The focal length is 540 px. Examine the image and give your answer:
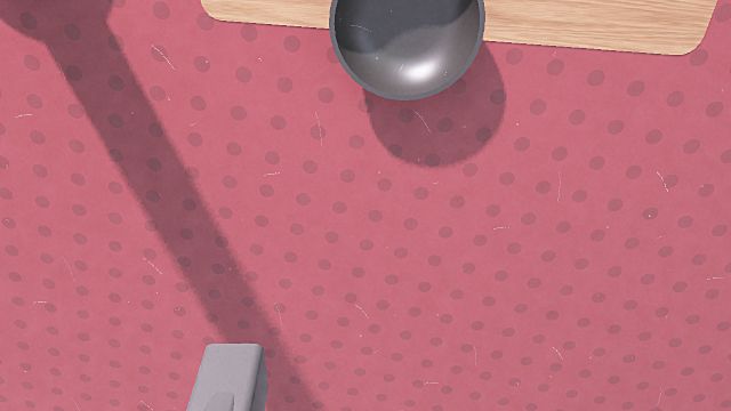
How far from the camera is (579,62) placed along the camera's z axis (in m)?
0.324

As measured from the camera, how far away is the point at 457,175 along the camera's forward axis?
0.367 m

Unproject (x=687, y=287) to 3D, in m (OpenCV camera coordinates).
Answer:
(0.242, 0.061, 0.406)

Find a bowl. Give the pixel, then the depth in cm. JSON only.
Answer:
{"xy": [406, 43], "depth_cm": 31.9}

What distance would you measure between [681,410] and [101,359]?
0.512m

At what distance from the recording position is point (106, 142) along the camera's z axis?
0.366 meters

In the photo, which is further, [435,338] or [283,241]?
[435,338]

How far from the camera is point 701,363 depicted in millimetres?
445

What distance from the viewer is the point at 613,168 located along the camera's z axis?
35.9 centimetres

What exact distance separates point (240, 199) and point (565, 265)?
24.4 cm

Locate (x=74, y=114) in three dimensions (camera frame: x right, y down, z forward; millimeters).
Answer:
(-192, -60, 356)

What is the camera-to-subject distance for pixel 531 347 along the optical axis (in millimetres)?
444

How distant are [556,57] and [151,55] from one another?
248mm

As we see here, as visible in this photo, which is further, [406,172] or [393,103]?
[406,172]

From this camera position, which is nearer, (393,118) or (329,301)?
(393,118)

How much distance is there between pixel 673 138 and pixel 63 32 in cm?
38.7

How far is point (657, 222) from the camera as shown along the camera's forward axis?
37.8 centimetres

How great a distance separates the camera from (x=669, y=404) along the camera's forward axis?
47.2 centimetres
